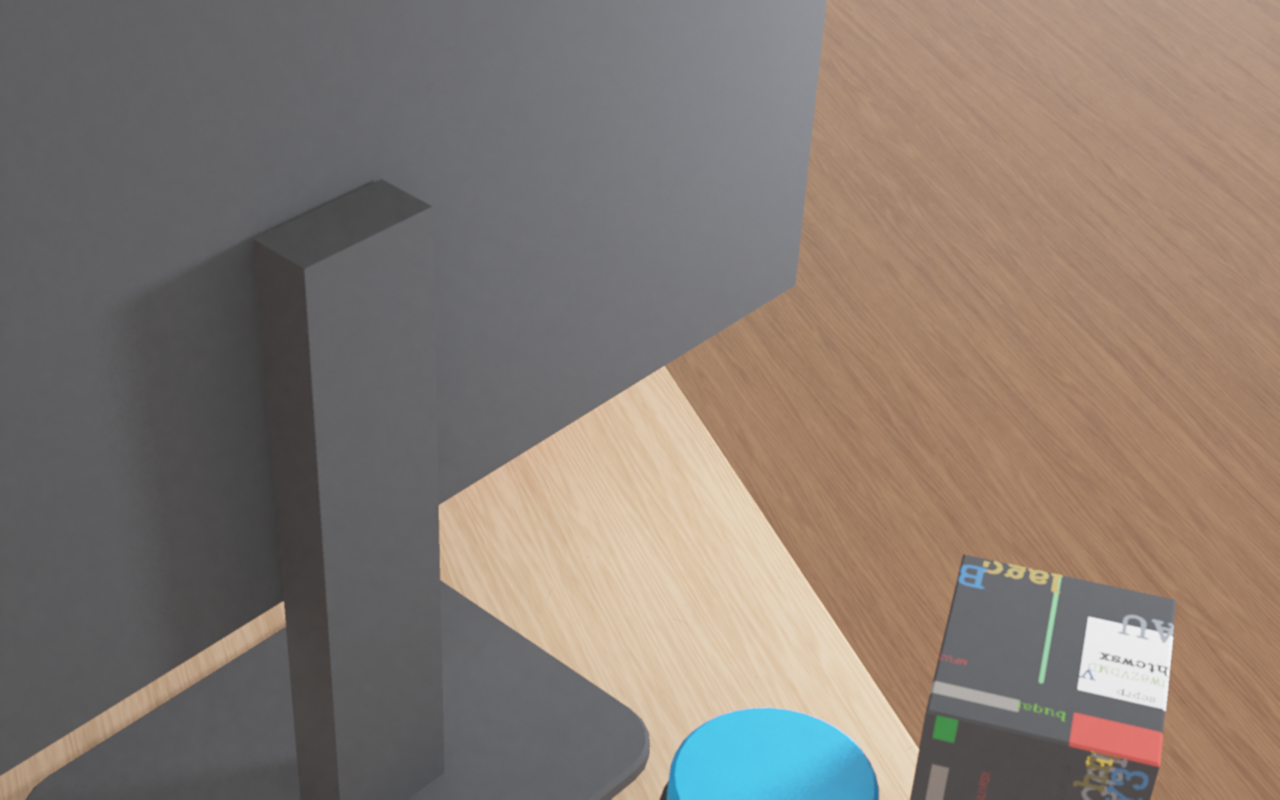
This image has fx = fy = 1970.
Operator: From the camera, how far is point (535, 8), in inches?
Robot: 27.1 in
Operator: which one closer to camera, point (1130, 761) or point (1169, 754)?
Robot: Point (1130, 761)
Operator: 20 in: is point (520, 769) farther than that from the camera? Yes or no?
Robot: Yes
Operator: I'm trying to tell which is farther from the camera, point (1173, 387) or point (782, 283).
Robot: Point (1173, 387)
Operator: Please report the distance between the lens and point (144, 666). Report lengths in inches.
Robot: 26.8 in
